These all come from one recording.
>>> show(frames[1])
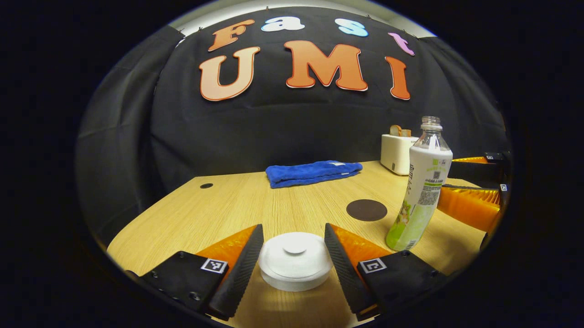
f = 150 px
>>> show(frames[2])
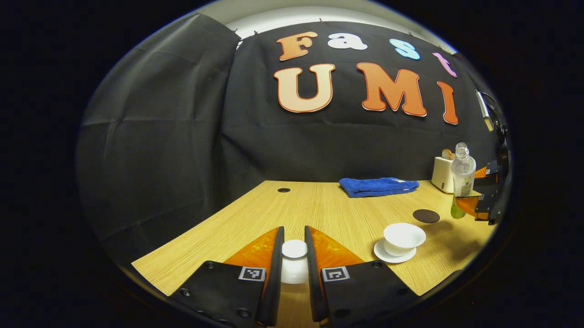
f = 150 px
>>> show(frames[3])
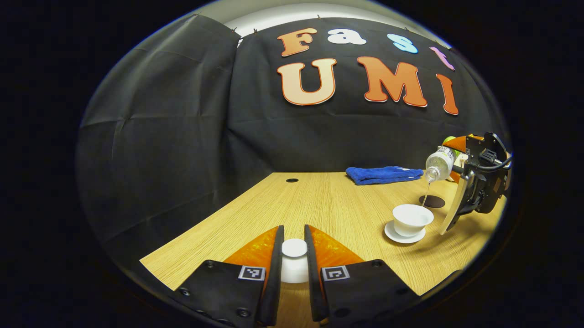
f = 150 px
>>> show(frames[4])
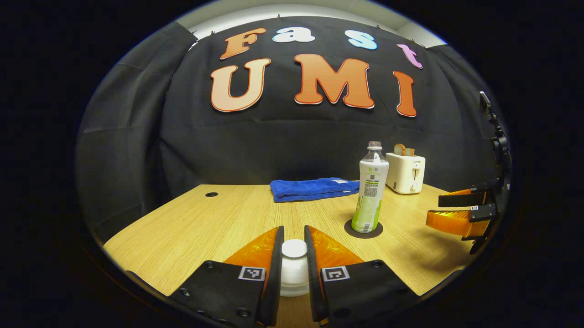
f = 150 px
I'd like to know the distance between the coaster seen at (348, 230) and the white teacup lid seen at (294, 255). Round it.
Around 0.26 metres.
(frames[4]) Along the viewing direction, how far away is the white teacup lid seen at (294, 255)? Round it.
The camera is 0.10 metres from the white teacup lid seen at (294, 255).
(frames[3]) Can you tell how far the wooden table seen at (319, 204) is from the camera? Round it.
About 0.41 metres.
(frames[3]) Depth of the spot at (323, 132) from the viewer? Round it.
It's about 0.71 metres away.
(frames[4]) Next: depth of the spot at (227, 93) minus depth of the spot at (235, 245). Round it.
About 0.34 metres further away.
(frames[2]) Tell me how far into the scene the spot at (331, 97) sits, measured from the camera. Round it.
Close to 0.64 metres.
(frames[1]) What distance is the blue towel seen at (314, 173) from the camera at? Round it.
Roughly 0.53 metres.
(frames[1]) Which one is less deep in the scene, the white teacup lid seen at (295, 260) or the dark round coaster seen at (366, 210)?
Going with the white teacup lid.
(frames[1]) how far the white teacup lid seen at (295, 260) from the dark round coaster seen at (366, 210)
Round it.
Close to 0.27 metres.
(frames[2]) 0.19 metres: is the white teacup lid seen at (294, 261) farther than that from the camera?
No
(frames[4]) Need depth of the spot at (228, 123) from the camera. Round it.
The depth is 0.62 metres.
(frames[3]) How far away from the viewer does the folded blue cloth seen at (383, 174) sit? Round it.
It's roughly 0.54 metres from the lens.
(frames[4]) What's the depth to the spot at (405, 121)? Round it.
Its depth is about 0.60 metres.
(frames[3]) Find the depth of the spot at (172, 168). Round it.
Around 0.42 metres.
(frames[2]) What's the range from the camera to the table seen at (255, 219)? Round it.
0.38 metres from the camera.
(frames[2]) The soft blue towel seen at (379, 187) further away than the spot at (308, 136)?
No
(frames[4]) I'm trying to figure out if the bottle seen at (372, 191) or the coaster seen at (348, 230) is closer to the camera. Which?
The bottle is closer to the camera.
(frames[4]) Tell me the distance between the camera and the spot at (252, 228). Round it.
Around 0.33 metres.
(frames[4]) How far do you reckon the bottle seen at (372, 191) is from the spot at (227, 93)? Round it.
Around 0.75 metres, point to point.
